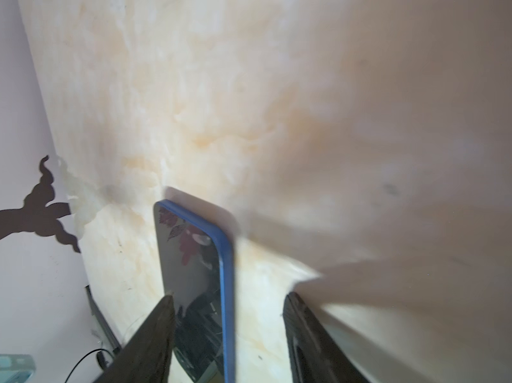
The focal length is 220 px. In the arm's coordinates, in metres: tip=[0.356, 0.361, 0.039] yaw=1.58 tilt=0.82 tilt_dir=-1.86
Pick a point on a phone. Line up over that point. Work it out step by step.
Phone: pixel (196, 252)
Spot straight below the gripper: (257, 280)
Offset right in the image ~ -0.037 m
Offset up in the image ~ 0.004 m
Image right, in the arm's axes = (cos(yaw), sin(yaw)) = (cos(1.58), sin(1.58)) = (-0.009, 1.000)
Image up, in the arm's axes = (-sin(yaw), cos(yaw)) = (-1.000, -0.009)
Move = offset right * image right + offset up * image up = -0.037 * (-0.009, 1.000) + 0.004 * (-1.000, -0.009) = (-0.004, -0.037) m
New position = tip + move = (0.356, 0.361) + (-0.004, -0.037) = (0.352, 0.324) m
Length of the move = sqrt((-0.004)**2 + (-0.037)**2) = 0.037 m
Lined up to begin with (within 0.02 m)? 0.037 >= 0.02, so no
